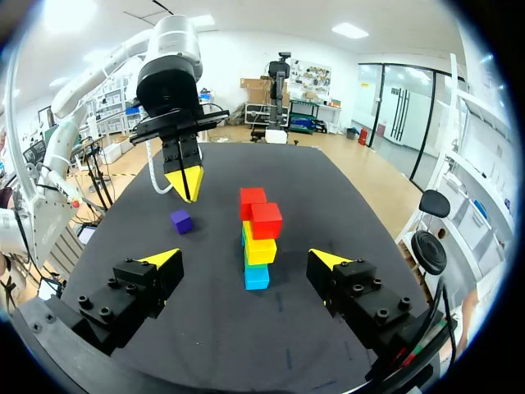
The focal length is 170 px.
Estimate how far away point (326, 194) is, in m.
0.430
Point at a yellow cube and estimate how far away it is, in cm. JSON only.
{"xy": [261, 250], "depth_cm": 18.2}
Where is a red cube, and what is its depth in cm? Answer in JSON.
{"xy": [267, 219], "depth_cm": 17.9}
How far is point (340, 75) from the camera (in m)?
3.373
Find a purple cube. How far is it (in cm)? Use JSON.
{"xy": [181, 219], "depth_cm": 28.9}
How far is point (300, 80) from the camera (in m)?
3.541
